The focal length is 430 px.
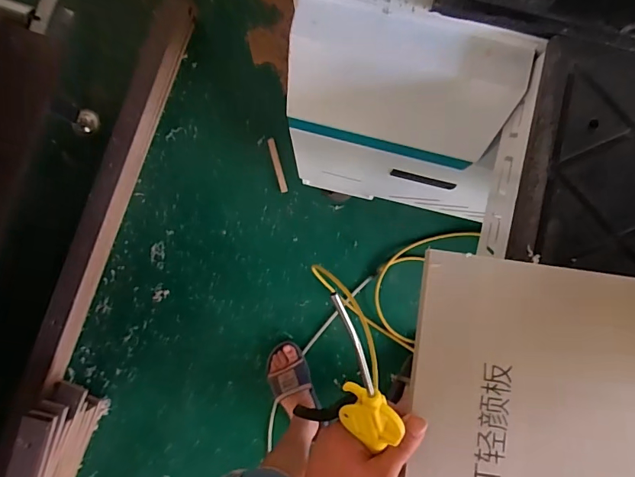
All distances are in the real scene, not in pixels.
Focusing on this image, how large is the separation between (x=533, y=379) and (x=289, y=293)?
0.938 m

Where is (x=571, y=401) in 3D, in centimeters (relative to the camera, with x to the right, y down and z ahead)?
(22.6, 14.5, 38.7)

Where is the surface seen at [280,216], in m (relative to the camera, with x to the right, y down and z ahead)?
(-0.111, -0.065, 1.303)

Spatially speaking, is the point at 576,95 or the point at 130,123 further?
the point at 130,123

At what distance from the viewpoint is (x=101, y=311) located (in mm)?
1294

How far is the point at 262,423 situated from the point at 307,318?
32.6 centimetres

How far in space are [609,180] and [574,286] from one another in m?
0.117

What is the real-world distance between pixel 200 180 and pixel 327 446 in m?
1.067

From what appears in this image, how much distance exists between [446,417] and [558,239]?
0.665 ft

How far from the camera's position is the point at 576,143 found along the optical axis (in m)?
0.435

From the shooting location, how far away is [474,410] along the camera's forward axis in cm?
39.3

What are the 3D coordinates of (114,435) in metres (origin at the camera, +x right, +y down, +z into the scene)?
(-0.593, 0.573, 1.268)

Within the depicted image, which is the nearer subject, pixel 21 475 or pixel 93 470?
pixel 21 475

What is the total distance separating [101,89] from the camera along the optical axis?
1.364 metres

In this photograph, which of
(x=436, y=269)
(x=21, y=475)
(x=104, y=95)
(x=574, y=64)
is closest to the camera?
(x=436, y=269)

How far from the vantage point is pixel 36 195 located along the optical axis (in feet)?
4.557

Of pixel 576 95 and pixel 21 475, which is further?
pixel 21 475

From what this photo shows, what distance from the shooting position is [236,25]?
52.12 inches

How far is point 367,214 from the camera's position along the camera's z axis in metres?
1.281

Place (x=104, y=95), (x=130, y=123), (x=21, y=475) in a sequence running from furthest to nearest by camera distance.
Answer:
(x=104, y=95)
(x=130, y=123)
(x=21, y=475)

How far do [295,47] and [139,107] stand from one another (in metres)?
0.894

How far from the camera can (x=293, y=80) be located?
0.541m

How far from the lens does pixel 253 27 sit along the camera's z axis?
132.3 cm
